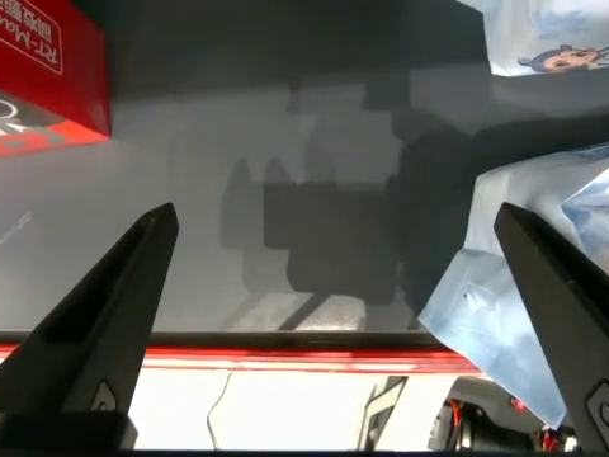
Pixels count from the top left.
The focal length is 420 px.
What's the depth to the spot at pixel [283, 152] (inches)? 9 inches
Work out how far the spot at [409, 179] is from the spot at [350, 320]. (Unit: inches) 3 inches
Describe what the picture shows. Two black gripper fingers are spread over a dark grey surface with a red edge, with a red printed box on the left and pale blue, crinkled packaging on the right.
If I drew a straight line from the spot at [58, 262] to the spot at pixel [283, 152], how long would it be (inches)? 5 inches
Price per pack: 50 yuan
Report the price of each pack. Each pack costs 50 yuan.
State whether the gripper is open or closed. It is open.
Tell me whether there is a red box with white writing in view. Yes, there is a red box with white writing in view.
